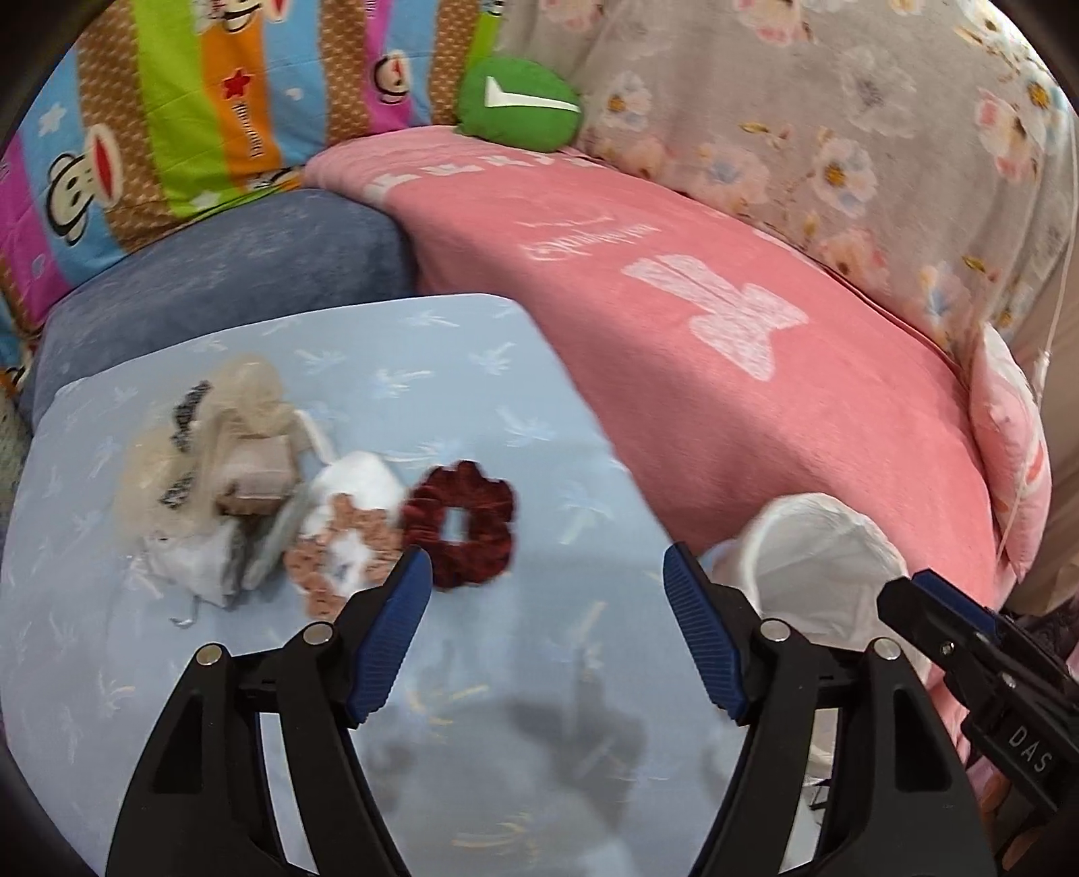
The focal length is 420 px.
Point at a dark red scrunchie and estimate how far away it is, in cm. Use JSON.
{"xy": [473, 561], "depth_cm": 23.5}
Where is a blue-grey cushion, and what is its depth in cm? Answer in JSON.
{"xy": [297, 251], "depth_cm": 50.9}
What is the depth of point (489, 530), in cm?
24.6
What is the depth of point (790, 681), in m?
0.058
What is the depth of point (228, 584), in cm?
17.9
